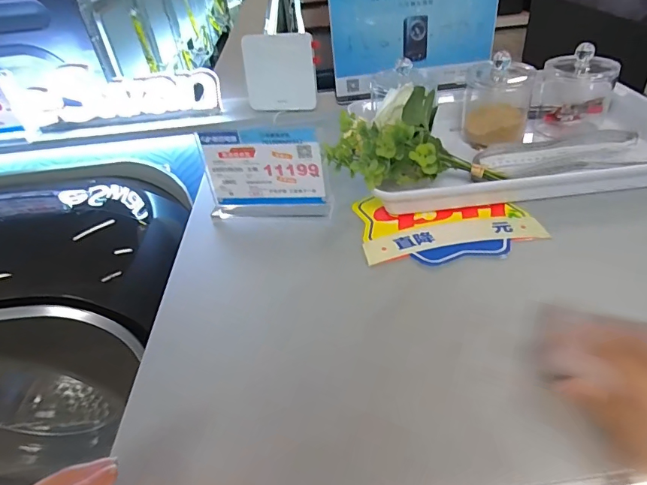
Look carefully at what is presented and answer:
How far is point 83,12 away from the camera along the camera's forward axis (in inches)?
33.38

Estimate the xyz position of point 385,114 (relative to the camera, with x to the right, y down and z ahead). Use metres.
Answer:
(0.074, -0.153, 0.512)

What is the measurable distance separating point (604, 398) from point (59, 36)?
125.3 cm

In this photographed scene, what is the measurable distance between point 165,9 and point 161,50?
192mm

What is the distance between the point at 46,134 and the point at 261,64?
423 millimetres

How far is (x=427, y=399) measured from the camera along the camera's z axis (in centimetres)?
33.2

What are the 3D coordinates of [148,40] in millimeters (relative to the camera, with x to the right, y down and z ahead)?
(-457, -530, 1170)

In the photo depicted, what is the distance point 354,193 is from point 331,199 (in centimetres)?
3.0

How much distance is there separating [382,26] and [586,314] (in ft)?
2.006

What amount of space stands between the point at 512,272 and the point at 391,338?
5.94 inches

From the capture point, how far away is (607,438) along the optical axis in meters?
0.268

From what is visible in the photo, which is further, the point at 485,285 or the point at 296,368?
the point at 485,285

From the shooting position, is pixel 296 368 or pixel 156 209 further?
pixel 156 209

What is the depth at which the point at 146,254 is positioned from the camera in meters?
0.706

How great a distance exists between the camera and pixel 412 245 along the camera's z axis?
474 mm

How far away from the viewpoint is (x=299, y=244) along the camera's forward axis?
19.85 inches

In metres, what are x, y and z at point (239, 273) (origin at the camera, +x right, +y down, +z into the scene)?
(-0.087, 0.032, 0.457)

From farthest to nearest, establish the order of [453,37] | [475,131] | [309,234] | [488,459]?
1. [453,37]
2. [475,131]
3. [309,234]
4. [488,459]

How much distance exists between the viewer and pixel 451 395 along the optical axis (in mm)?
328

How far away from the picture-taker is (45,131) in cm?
83.5

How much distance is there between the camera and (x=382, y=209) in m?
0.531

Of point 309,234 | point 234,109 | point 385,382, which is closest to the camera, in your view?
point 385,382

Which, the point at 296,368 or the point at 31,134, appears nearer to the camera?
the point at 296,368
